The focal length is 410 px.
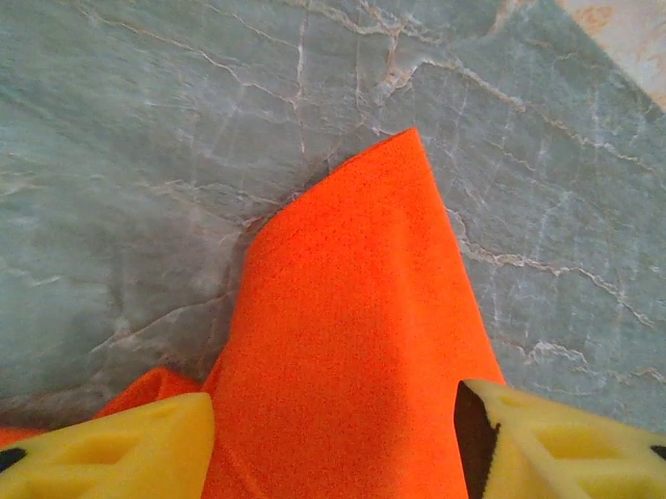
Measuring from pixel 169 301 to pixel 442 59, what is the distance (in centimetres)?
14.3

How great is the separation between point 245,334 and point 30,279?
0.063 metres

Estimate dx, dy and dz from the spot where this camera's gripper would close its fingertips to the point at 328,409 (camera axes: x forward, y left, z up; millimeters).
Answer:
(31, 1, -14)

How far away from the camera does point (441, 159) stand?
6.65 inches

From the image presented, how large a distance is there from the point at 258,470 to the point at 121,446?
5.7cm

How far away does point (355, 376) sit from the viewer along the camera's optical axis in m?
0.127

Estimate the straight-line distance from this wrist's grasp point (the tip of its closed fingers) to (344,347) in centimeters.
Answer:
3.3

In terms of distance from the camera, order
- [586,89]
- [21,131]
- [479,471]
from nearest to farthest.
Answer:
[479,471]
[21,131]
[586,89]

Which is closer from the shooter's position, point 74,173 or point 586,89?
point 74,173

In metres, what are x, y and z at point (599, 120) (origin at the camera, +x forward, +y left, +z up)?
(0.206, -0.138, 0.066)

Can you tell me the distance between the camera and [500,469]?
71 mm

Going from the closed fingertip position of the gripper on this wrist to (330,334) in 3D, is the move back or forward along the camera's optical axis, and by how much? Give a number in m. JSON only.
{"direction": "forward", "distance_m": 0.032}

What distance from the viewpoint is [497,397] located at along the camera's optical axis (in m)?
0.081

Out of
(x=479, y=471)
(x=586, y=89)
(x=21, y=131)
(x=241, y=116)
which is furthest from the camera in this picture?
(x=586, y=89)

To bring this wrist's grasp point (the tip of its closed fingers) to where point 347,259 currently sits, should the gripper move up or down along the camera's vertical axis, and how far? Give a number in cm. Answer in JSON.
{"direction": "up", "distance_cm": 3.2}

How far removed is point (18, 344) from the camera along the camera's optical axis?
114 millimetres

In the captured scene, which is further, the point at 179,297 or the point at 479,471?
the point at 179,297

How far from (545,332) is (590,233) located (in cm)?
5.6

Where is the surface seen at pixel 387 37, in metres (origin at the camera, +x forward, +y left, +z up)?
(0.159, -0.023, 0.083)

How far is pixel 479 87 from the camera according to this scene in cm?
17.6

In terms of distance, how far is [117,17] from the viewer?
12.3 centimetres

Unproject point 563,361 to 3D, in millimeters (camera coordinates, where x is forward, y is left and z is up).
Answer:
(197, -114, -54)

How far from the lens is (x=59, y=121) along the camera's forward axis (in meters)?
0.118

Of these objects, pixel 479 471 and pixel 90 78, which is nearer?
pixel 479 471

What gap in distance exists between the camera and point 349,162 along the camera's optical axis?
0.490 ft

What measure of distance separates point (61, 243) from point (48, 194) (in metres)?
0.014

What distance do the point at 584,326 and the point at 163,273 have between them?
19.6 cm
